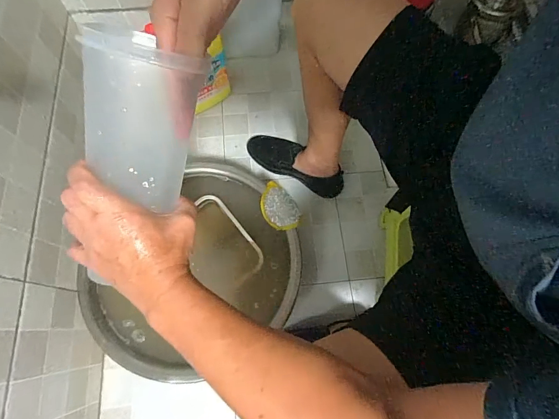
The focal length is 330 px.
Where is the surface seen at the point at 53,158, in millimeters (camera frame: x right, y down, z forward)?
(-440, -100, 643)

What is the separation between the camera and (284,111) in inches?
39.86

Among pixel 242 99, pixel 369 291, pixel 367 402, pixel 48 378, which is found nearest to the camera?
pixel 367 402

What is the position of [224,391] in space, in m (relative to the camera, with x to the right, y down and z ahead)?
(-0.045, 0.150, 0.273)

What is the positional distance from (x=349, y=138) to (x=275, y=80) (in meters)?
0.31

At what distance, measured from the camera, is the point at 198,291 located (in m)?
0.31

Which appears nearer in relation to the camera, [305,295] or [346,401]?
[346,401]

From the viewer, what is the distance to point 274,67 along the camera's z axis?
3.420 ft

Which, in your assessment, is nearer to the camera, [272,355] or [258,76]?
[272,355]

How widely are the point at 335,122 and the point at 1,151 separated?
0.59 m

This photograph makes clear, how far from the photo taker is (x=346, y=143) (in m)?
0.93

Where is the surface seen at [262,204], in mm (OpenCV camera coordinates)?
(-39, -12, 754)

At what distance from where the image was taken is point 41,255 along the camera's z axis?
0.60 metres

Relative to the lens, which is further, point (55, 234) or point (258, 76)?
point (258, 76)

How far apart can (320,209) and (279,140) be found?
0.24 meters

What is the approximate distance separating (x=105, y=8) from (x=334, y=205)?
0.71 metres

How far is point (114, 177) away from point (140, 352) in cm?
46.4

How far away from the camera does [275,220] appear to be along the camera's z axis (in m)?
0.73

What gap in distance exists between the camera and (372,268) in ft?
2.78

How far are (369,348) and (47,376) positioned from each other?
559 millimetres

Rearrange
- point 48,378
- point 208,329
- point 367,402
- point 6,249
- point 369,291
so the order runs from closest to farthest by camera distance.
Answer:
point 367,402, point 208,329, point 6,249, point 48,378, point 369,291

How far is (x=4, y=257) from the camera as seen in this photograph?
0.51 m

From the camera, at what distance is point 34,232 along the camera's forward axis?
0.57 meters
